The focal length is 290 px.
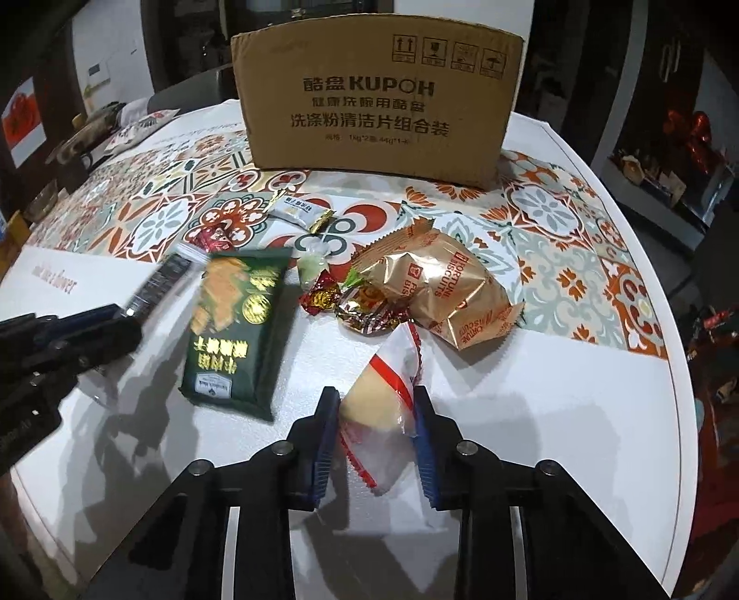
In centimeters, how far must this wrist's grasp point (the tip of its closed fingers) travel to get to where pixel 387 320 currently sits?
3.7

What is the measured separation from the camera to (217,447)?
114mm

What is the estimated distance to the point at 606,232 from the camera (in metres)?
0.214

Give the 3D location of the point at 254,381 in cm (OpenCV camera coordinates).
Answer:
(-5.3, 2.8, 11.7)

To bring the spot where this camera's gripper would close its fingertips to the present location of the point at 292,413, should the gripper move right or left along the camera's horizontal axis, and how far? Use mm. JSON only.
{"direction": "left", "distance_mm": 39}

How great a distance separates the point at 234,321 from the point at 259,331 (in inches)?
0.57

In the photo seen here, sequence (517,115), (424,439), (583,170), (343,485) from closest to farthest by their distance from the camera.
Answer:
(424,439) → (343,485) → (583,170) → (517,115)

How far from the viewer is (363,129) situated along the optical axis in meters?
0.200

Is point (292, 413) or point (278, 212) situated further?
point (278, 212)

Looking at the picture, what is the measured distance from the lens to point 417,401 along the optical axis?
104 mm

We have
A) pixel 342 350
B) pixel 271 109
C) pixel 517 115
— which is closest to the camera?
pixel 342 350

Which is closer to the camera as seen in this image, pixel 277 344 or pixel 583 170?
pixel 277 344

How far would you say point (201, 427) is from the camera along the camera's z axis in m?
0.119

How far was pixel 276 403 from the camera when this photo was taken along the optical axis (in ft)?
0.420

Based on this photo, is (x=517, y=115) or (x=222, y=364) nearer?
(x=222, y=364)

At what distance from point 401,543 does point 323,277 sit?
135 millimetres

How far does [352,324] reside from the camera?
0.459ft

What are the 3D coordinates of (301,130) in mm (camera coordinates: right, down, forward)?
(-64, -166, 206)

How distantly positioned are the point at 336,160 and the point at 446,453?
248 millimetres

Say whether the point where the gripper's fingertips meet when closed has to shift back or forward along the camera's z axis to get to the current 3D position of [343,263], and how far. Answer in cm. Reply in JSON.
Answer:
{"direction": "forward", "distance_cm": 4.8}

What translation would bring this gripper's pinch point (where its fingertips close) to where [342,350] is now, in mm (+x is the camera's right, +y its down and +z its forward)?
(-17, -20, 15)

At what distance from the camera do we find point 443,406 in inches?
5.00

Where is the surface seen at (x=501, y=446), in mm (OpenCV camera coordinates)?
(61, 61, 117)

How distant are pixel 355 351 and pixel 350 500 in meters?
0.073

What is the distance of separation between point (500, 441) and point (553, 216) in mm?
215

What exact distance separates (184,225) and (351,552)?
0.272 metres

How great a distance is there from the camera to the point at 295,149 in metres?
0.225
